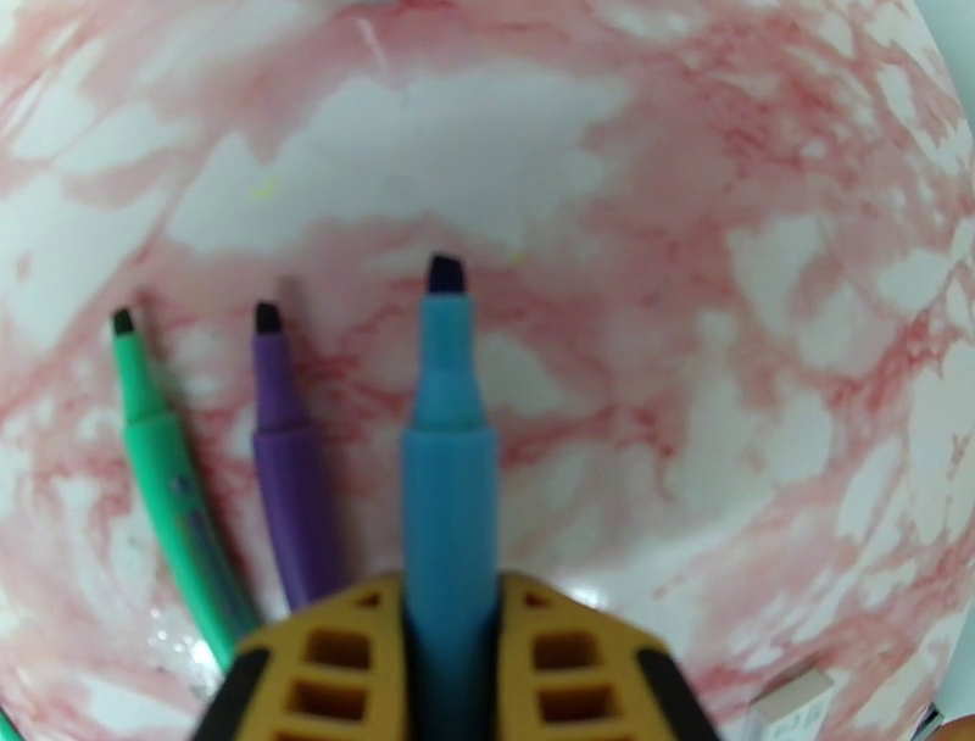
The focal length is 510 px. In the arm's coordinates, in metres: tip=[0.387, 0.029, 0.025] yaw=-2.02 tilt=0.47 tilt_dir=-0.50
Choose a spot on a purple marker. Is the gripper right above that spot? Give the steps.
Purple marker: pixel (302, 525)
Spot straight below the gripper: (472, 603)
Offset right in the image ≈ -0.034 m
Offset up in the image ≈ 0.013 m
Image right, in the arm's axes = (cos(yaw), sin(yaw)) = (cos(-2.02), sin(-2.02)) = (-0.434, -0.901)
Image up, in the arm's axes = (-sin(yaw), cos(yaw)) = (0.901, -0.434)
Move = offset right × image right + offset up × image up = -0.034 × (-0.434, -0.901) + 0.013 × (0.901, -0.434) = (0.026, 0.025) m
New position = tip + move = (0.387, 0.029) + (0.026, 0.025) = (0.413, 0.054) m
Distance to move = √(0.026² + 0.025²) = 0.036 m
Lined up (within 0.02 m)? 0.036 ≥ 0.02, so no
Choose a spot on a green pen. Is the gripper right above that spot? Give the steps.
Green pen: pixel (218, 603)
Spot straight below the gripper: (472, 603)
Offset right in the image ≈ -0.058 m
Offset up in the image ≈ -0.009 m
Image right, in the arm's axes = (cos(yaw), sin(yaw)) = (cos(-2.02), sin(-2.02)) = (-0.434, -0.901)
Image up, in the arm's axes = (-sin(yaw), cos(yaw)) = (0.901, -0.434)
Move = offset right × image right + offset up × image up = -0.058 × (-0.434, -0.901) + (-0.009) × (0.901, -0.434) = (0.017, 0.056) m
New position = tip + move = (0.387, 0.029) + (0.017, 0.056) = (0.404, 0.085) m
Distance to move = √(0.017² + 0.056²) = 0.059 m
Lined up (within 0.02 m)? 0.059 ≥ 0.02, so no
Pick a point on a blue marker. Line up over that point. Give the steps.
Blue marker: pixel (449, 438)
Spot straight below the gripper: (472, 603)
Offset right in the image ≈ -0.003 m
Offset up in the image ≈ 0.037 m
Image right, in the arm's axes = (cos(yaw), sin(yaw)) = (cos(-2.02), sin(-2.02)) = (-0.434, -0.901)
Image up, in the arm's axes = (-sin(yaw), cos(yaw)) = (0.901, -0.434)
Move = offset right × image right + offset up × image up = -0.003 × (-0.434, -0.901) + 0.037 × (0.901, -0.434) = (0.035, -0.013) m
New position = tip + move = (0.387, 0.029) + (0.035, -0.013) = (0.422, 0.016) m
Distance to move = √(0.035² + (-0.013)²) = 0.037 m
Lined up before moving (within 0.02 m)? 0.037 ≥ 0.02, so no
